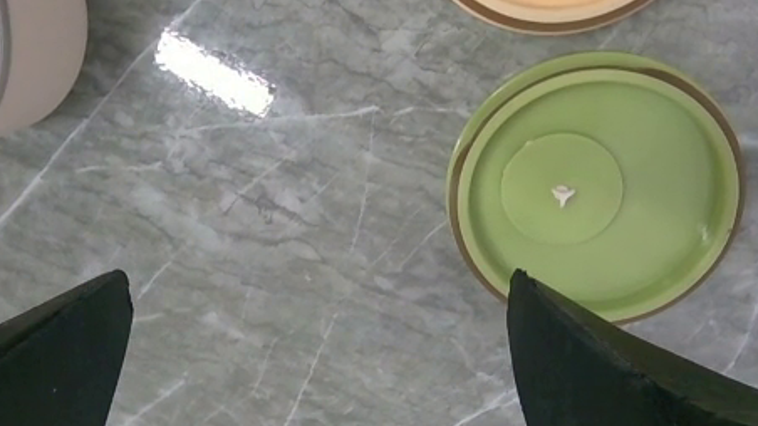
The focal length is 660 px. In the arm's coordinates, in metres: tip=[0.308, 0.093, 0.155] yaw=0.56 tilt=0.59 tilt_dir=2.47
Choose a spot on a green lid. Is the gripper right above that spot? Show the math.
Green lid: at (596, 178)
Where the gripper would land: (400, 145)
Error right in the image: about 0.079 m
Error up in the image: about -0.007 m
Image right, in the arm's axes = (cos(yaw), sin(yaw)) = (cos(0.56), sin(0.56)) = (0.847, 0.531)
Image up, in the arm's axes = (-sin(yaw), cos(yaw)) = (-0.531, 0.847)
Move = error right * image right + error up * image up = 0.079 * (0.847, 0.531) + (-0.007) * (-0.531, 0.847) = (0.071, 0.036) m
New position = tip + move = (0.308, 0.093) + (0.071, 0.036) = (0.379, 0.129) m
Length of the move = sqrt(0.071^2 + 0.036^2) = 0.080 m
Lined up (within 0.02 m)? 0.080 >= 0.02, so no
